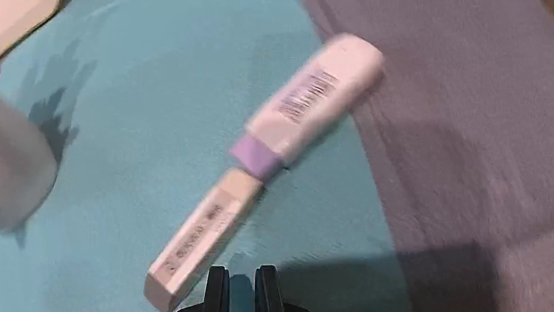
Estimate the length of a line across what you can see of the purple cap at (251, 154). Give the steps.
Actual size: about 2.0 cm
Edges: (235, 142), (275, 172)
Apparent size = sqrt((275 - 235)^2 + (172 - 142)^2) = 50 px
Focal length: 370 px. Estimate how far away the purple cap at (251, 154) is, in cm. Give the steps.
Depth = focal length * actual size / apparent size = 370 * 2.0 / 50 = 14.8 cm
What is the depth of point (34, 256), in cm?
17.0
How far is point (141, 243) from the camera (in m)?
0.155
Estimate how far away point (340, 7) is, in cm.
18.3
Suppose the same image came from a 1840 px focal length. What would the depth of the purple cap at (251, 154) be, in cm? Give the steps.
Depth = focal length * actual size / apparent size = 1840 * 2.0 / 50 = 73.6 cm
